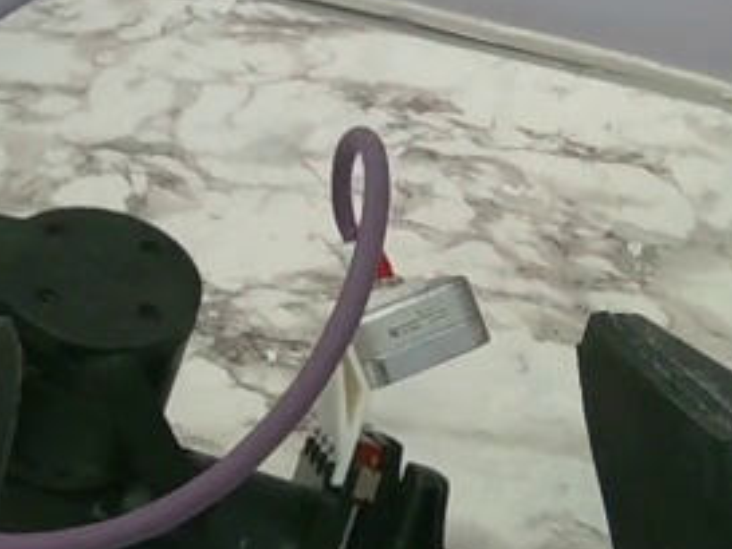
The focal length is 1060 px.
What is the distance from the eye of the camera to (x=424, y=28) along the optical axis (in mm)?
792

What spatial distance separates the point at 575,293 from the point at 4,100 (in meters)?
0.46

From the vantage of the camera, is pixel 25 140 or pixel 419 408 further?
pixel 25 140

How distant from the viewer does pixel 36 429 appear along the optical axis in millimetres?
271

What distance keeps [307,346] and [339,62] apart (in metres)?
0.28

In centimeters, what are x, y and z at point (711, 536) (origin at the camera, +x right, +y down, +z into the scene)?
(3.3, 2.5, 10.2)

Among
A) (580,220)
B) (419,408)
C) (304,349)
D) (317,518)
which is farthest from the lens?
(580,220)

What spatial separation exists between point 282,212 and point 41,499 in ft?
1.23

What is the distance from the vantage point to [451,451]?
49.4 cm

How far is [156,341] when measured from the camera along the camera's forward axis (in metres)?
0.27

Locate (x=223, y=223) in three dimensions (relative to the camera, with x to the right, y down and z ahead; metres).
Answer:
(-0.086, -0.031, 0.640)

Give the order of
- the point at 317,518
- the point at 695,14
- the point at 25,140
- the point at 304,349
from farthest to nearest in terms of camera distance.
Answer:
1. the point at 25,140
2. the point at 695,14
3. the point at 304,349
4. the point at 317,518

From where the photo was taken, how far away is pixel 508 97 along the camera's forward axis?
2.296 feet

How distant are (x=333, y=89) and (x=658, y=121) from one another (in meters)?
0.22

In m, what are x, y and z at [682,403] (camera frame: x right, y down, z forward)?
(0.032, 0.013, 0.109)

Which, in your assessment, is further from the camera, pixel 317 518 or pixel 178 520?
pixel 317 518

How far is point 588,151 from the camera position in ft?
2.12

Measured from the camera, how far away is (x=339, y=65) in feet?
2.49

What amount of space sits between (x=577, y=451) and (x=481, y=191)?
196 mm

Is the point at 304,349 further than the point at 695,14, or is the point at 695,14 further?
the point at 695,14

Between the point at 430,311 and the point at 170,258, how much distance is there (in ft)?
0.27

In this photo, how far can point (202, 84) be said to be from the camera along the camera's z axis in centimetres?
76.4

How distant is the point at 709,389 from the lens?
0.11m
